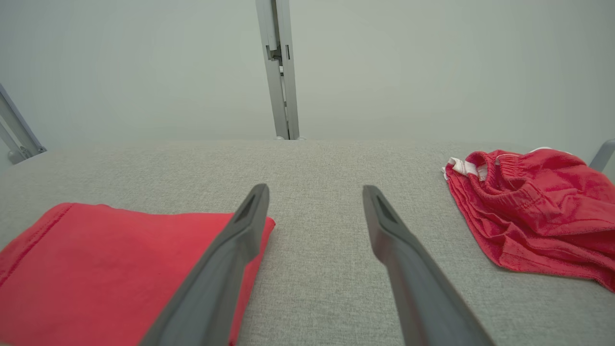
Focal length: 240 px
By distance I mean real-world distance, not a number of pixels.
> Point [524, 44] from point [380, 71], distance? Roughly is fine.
Around 35 centimetres
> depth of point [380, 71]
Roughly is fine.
Around 63 centimetres
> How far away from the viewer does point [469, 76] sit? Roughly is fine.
Around 61 centimetres
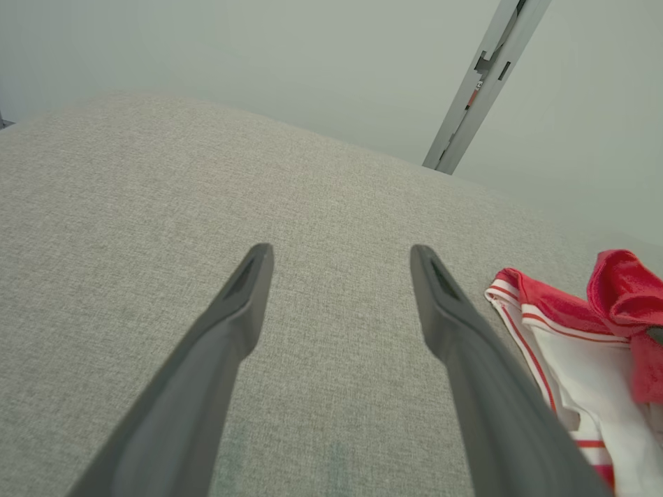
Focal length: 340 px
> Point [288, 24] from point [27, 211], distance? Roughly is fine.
Around 56 centimetres
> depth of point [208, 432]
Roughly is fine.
Around 7 centimetres
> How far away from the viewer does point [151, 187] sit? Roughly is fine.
Around 26 centimetres
